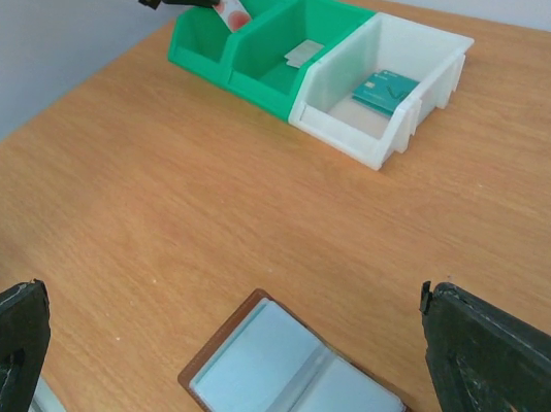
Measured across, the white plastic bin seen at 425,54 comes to 13.4 cm.
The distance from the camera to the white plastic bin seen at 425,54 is 48.3 cm.
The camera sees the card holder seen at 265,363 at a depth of 31.8 cm.
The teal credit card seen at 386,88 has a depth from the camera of 51.3 cm.
